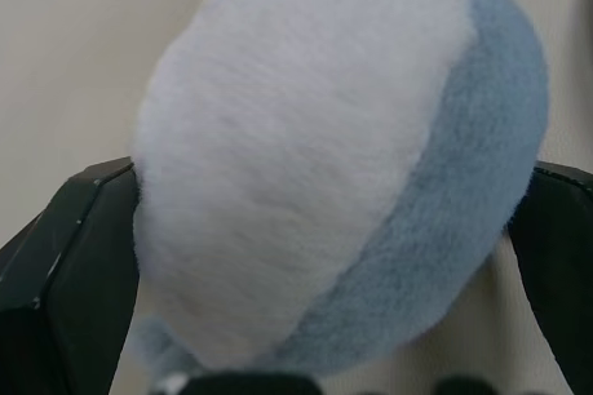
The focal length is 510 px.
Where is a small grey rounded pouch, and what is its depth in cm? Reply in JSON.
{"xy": [312, 141], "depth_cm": 7.2}
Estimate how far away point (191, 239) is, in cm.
7.9
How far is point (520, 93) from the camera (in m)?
0.077
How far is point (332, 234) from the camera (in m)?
0.072
